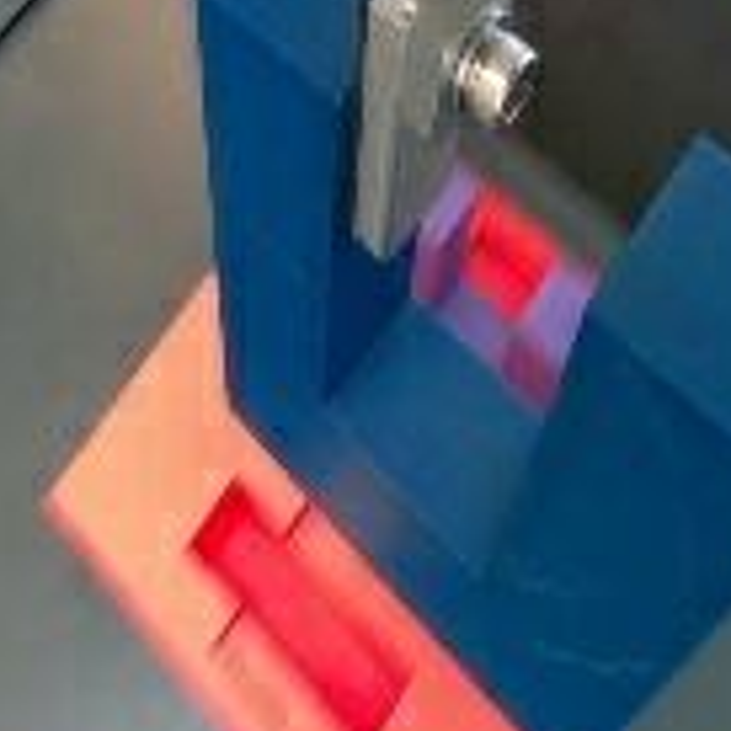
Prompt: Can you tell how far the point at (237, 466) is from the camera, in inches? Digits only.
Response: 15.3

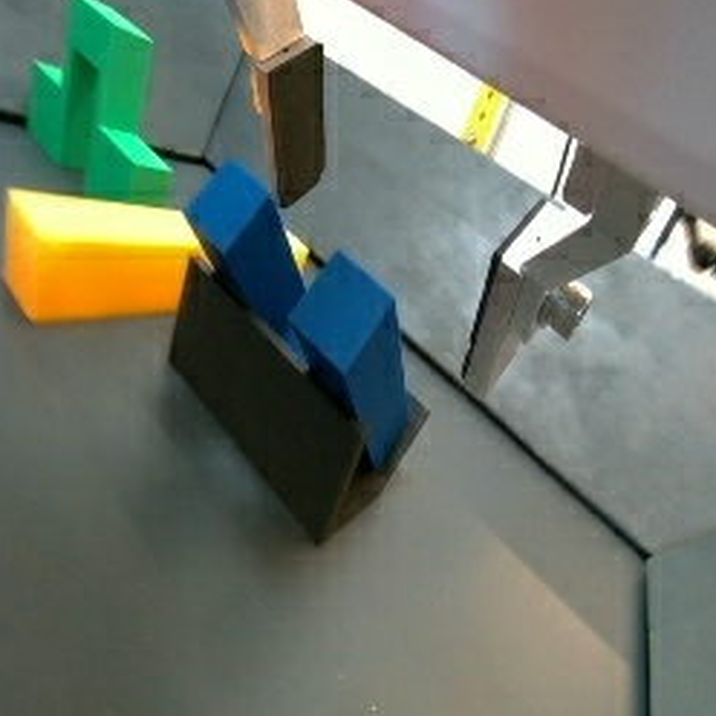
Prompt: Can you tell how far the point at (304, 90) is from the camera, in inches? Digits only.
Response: 5.6

